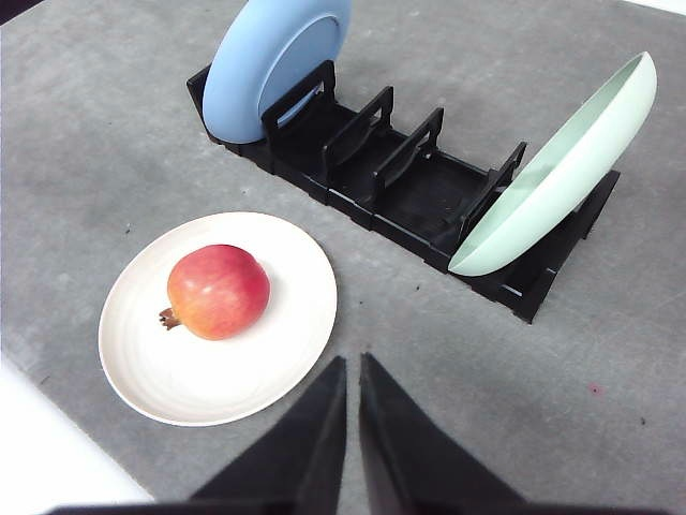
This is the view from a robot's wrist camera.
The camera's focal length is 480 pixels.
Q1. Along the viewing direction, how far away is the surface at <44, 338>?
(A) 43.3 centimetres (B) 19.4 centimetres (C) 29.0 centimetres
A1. A

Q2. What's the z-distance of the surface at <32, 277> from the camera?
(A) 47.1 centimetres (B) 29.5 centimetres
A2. A

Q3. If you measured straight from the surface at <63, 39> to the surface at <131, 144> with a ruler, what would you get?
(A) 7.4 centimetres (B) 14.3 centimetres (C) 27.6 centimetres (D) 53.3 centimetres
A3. C

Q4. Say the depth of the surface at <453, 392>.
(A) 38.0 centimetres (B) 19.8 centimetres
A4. A

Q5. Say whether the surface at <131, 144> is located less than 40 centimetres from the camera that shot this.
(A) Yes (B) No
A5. B

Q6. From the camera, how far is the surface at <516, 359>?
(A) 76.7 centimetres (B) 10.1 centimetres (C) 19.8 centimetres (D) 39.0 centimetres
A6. D

